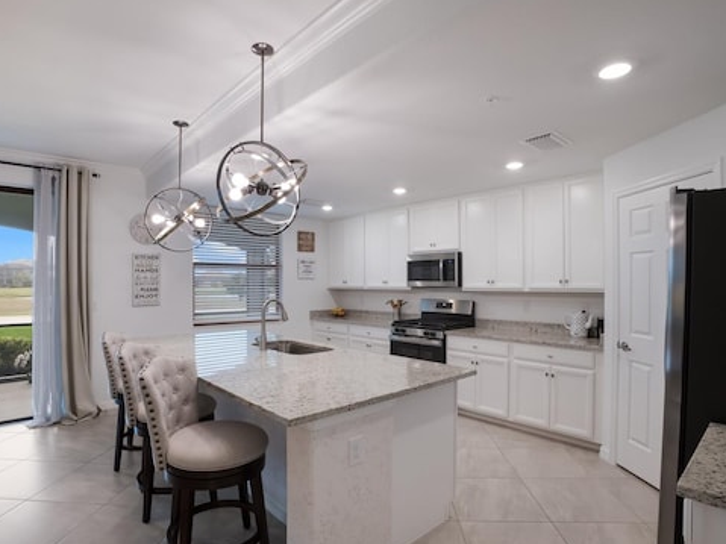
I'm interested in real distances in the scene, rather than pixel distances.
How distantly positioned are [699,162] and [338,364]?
2.42m

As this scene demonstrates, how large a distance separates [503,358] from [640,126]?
7.30 ft

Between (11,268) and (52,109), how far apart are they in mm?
2818

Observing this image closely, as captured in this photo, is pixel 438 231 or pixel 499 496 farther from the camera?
pixel 438 231

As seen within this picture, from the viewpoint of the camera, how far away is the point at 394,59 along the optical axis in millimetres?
1827

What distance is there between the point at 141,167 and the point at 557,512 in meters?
4.82

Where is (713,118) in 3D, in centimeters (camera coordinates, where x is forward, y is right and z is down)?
(239, 197, -86)

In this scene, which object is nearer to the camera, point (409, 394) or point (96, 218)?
point (409, 394)

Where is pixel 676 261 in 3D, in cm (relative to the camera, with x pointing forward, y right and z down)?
(145, 108, -4)

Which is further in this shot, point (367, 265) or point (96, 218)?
point (367, 265)

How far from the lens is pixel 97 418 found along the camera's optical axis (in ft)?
13.2

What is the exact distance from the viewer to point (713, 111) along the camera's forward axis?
93.9 inches

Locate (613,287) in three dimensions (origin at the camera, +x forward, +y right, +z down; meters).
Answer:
(3.17, 1.89, 0.12)

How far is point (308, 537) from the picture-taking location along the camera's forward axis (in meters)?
1.66

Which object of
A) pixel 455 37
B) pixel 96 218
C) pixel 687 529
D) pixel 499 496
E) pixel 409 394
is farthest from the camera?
pixel 96 218

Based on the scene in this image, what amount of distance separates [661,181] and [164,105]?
336cm

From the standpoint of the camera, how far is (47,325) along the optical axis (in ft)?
12.8

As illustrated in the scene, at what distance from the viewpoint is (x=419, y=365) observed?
7.90ft

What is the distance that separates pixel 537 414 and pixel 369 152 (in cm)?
272

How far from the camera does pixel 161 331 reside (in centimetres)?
469

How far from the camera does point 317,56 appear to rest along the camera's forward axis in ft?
6.85

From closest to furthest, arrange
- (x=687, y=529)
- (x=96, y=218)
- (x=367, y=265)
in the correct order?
(x=687, y=529)
(x=96, y=218)
(x=367, y=265)

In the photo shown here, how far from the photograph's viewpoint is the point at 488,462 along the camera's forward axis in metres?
3.19
